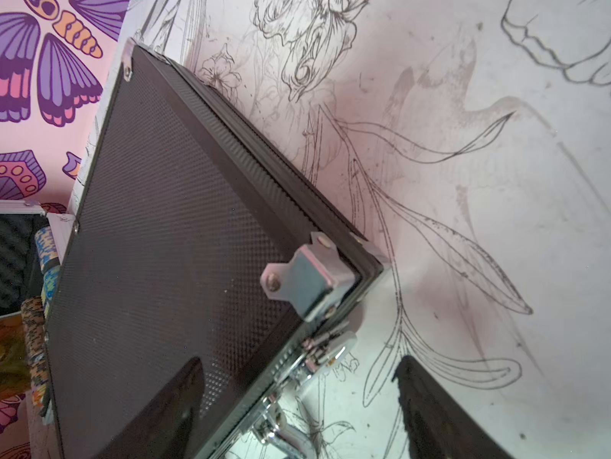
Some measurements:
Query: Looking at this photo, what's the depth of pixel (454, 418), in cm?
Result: roughly 7 centimeters
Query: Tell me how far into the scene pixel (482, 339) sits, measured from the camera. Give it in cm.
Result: roughly 11 centimeters
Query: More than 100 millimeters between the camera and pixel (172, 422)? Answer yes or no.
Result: no
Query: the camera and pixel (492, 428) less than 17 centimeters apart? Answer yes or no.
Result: yes
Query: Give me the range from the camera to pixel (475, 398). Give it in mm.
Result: roughly 107 millimeters
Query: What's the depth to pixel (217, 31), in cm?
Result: roughly 21 centimeters
